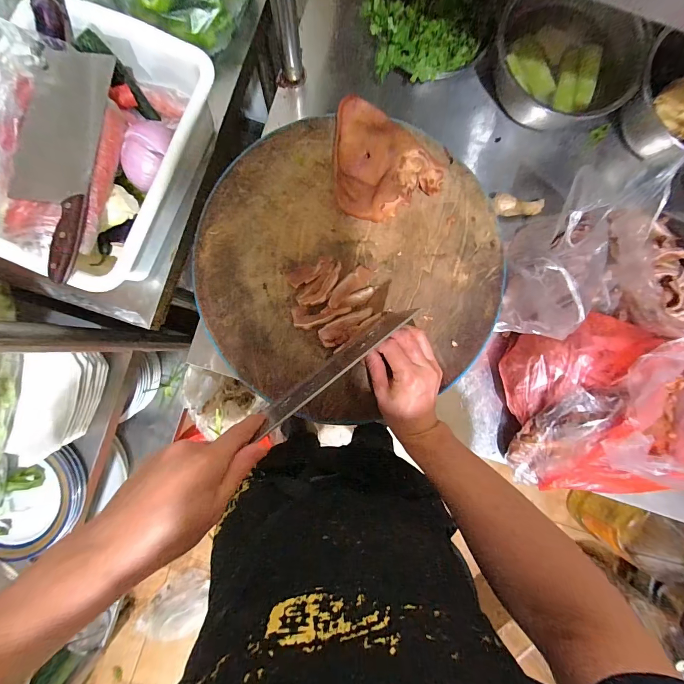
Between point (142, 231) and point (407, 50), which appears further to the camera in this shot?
point (407, 50)

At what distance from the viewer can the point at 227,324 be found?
0.449 m

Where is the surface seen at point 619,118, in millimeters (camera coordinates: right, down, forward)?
(512, -413, 623)

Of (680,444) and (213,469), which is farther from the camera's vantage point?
(680,444)

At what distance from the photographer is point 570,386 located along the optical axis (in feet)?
1.692

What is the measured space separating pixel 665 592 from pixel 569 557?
147.3 cm

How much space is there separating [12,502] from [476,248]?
980 millimetres

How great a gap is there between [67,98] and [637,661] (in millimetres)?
878

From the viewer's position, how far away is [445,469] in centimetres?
37.7

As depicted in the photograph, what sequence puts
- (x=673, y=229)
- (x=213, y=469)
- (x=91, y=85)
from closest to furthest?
(x=213, y=469), (x=91, y=85), (x=673, y=229)

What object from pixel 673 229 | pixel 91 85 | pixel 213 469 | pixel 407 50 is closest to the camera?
pixel 213 469

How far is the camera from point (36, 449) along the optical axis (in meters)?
0.714

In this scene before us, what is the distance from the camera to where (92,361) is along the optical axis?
0.681 meters

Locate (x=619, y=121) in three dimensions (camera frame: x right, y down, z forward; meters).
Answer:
(0.514, -0.409, 0.625)

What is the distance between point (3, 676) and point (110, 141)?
572 mm

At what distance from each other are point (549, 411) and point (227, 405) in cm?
93.4

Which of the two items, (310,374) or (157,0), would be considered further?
(157,0)

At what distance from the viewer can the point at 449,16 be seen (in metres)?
0.572

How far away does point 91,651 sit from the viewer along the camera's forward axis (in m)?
1.080

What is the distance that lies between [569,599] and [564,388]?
1.037ft

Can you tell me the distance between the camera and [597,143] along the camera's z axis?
652 millimetres

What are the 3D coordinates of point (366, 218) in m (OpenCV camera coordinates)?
(0.032, -0.163, 0.447)

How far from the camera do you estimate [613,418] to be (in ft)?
1.553
